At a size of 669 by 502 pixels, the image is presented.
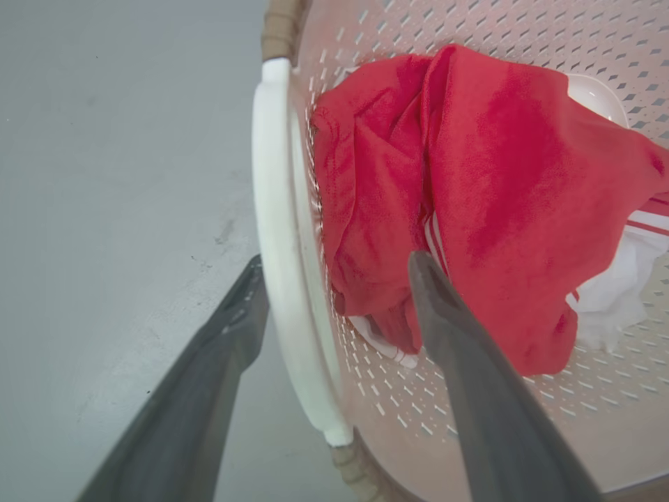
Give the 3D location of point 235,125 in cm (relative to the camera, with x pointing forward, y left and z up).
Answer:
(24.6, 7.1, 9.0)

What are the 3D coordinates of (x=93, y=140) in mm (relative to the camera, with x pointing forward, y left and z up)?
(253, 177, 81)

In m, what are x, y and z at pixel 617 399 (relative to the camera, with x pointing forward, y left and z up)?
(0.199, -0.173, -0.091)

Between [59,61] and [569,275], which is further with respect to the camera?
[59,61]

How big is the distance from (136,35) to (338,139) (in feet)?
0.618

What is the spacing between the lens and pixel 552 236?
17.5 cm

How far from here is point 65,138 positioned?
0.252 meters

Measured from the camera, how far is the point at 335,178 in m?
0.187

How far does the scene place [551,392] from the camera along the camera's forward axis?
0.211 meters

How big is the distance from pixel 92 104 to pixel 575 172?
0.321m

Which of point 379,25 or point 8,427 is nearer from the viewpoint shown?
point 379,25

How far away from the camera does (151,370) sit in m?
0.248

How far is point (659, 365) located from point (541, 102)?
0.605 ft

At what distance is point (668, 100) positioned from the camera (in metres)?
0.219

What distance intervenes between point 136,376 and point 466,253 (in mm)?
238

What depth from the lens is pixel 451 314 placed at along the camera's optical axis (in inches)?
3.01

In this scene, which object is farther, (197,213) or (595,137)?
(197,213)

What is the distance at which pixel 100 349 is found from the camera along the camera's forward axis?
249 mm

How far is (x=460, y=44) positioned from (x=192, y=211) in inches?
8.25

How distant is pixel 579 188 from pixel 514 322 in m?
0.079

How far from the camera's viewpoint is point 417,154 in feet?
0.638
